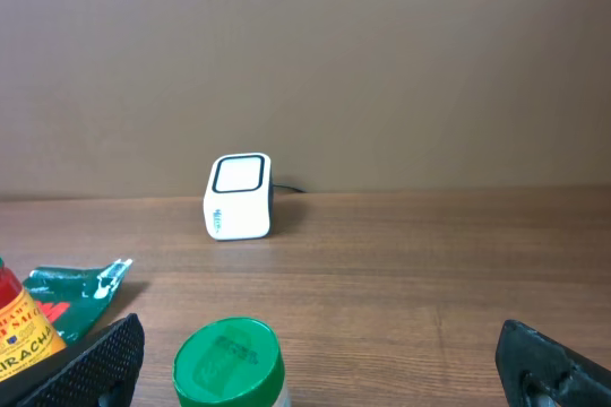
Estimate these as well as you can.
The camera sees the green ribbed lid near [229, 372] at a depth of 21.1 cm.
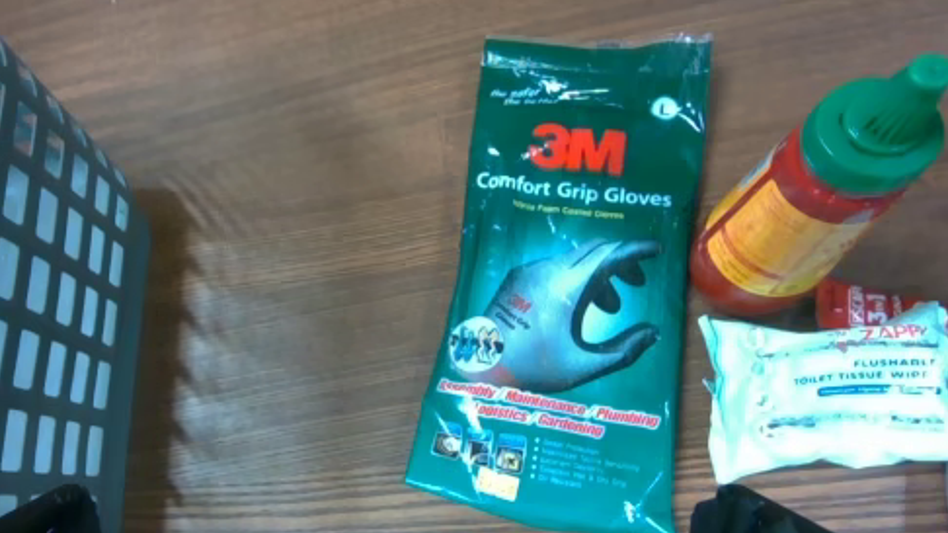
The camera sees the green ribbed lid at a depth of 21.2 cm.
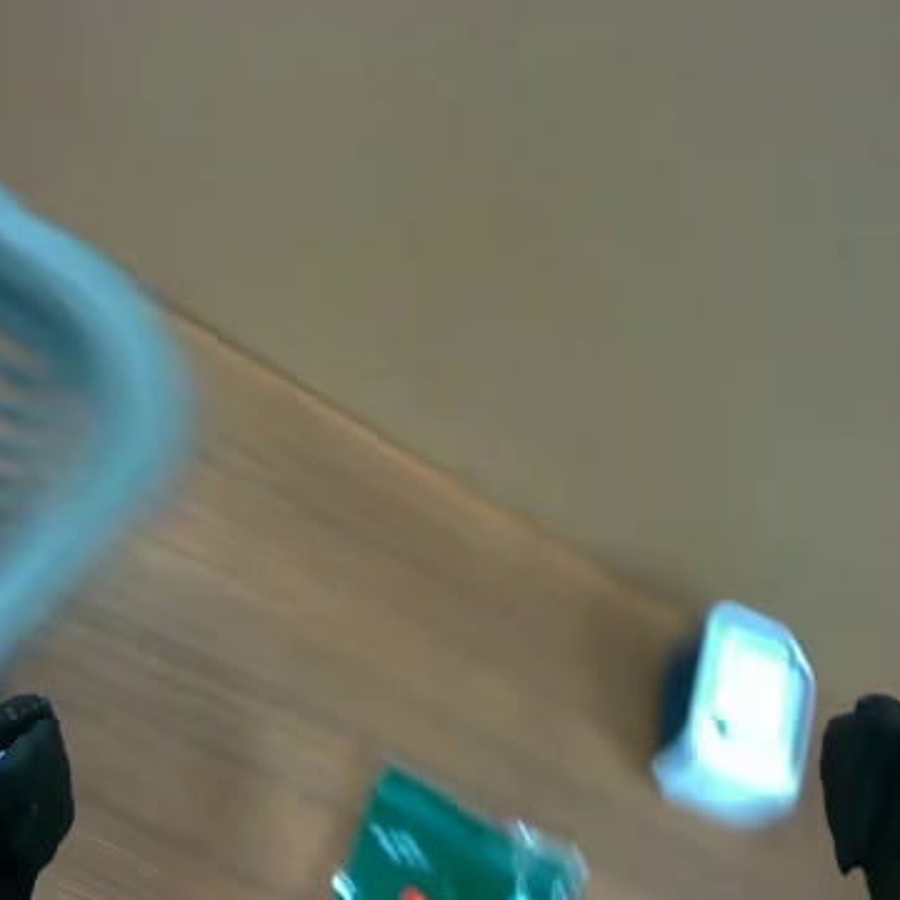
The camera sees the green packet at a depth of 49.1 cm.
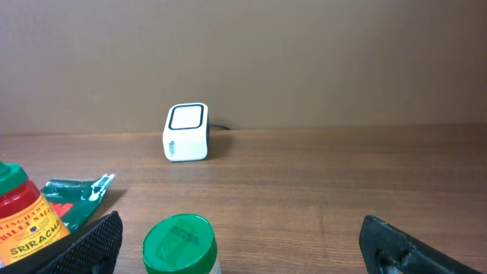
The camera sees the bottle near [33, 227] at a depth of 22.6 cm.
